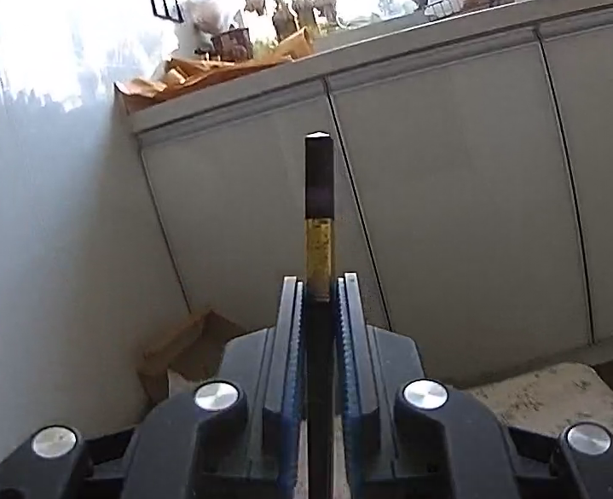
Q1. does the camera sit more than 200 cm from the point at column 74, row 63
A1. No

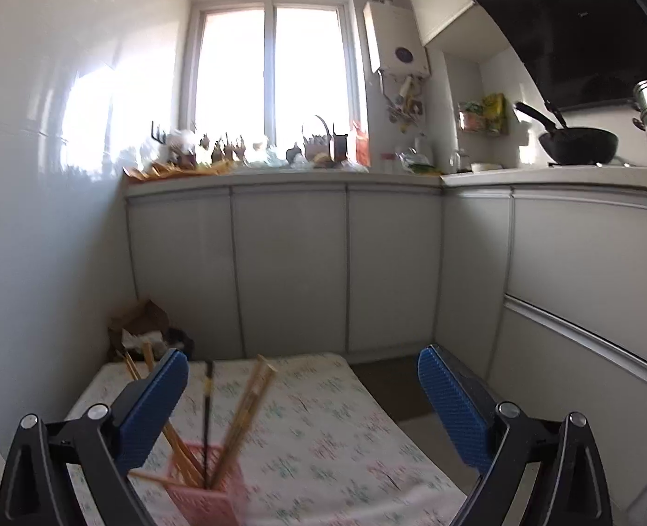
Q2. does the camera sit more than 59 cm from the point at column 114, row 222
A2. Yes

